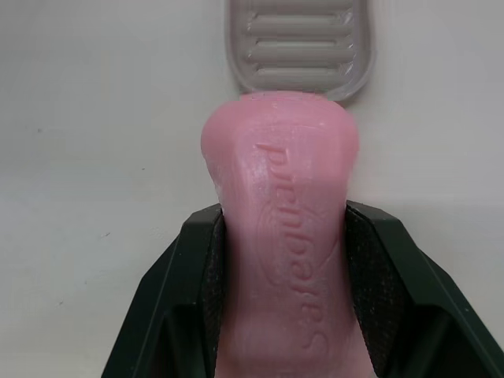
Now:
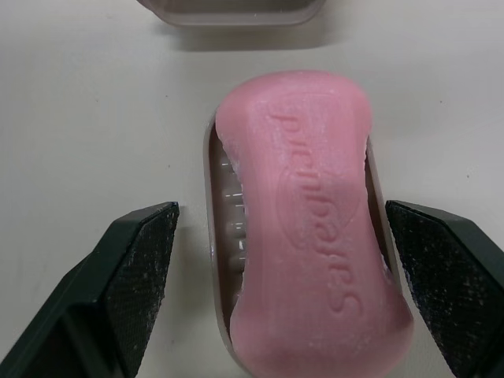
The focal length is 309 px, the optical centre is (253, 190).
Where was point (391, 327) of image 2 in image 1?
moved
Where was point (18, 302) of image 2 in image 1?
[15, 17]
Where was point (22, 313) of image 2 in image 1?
[18, 26]
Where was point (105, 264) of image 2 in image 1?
on the gripper
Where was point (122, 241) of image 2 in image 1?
on the gripper
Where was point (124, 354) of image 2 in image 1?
on the gripper
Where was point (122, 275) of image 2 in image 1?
on the gripper
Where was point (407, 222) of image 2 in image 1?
on the gripper
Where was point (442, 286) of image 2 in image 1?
on the gripper
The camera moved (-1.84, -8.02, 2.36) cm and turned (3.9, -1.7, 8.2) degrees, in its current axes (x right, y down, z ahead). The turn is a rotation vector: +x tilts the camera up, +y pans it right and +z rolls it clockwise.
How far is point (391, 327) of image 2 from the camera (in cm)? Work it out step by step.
Match in image 1: it moved, so can't triangulate
Depth by eye ≈ 7.4 cm
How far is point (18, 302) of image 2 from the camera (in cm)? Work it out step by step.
Match in image 1: (15, 17)
Lens distortion: small
With the camera's turn undone = (15, 17) rotated by (-3.9, 1.7, -8.2) degrees = (17, 80)
Shift in y = 80 - 302 = -222 px
Pixels from centre = 80 - 190 = -110 px
Depth = (focal length · move down - pixels from centre · move ahead) / shift = (309 · (-8.02) - (-110) · 2.36) / (-222) = (-2478.18 - (-259.6)) / (-222) = -2218.58 / (-222) = 10.0 cm
